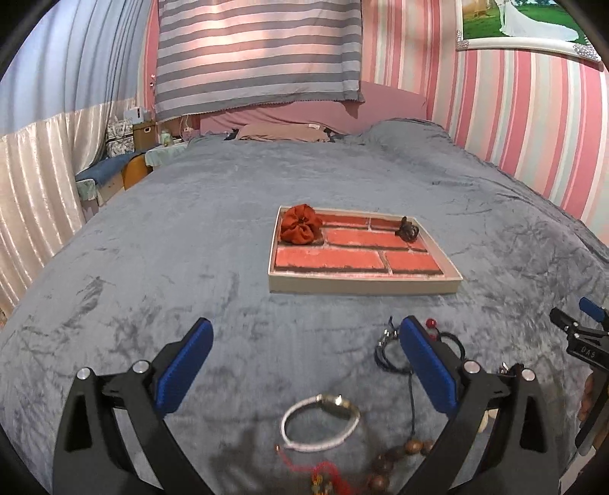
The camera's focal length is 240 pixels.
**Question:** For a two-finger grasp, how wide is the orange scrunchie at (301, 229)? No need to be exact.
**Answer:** ~81mm.

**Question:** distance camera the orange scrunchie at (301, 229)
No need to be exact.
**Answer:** ~447mm.

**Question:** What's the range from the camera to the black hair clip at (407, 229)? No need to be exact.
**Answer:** ~489mm.

